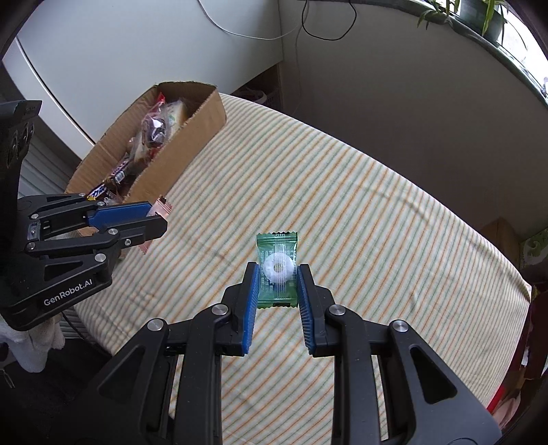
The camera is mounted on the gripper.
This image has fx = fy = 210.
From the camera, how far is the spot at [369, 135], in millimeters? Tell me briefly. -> The range from the camera to the spot at [369, 135] is 640 millimeters.
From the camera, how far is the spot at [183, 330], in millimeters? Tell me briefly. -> The range from the camera to the spot at [183, 330] is 69 millimeters.
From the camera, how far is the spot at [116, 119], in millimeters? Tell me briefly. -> The range from the camera to the spot at [116, 119] is 304 millimeters.
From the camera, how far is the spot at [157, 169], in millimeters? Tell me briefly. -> The range from the camera to the spot at [157, 169] is 214 millimeters.
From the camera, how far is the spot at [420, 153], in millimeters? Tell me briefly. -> The range from the camera to the spot at [420, 153] is 542 millimeters.
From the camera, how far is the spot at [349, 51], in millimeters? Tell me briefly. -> The range from the camera to the spot at [349, 51] is 420 millimeters.
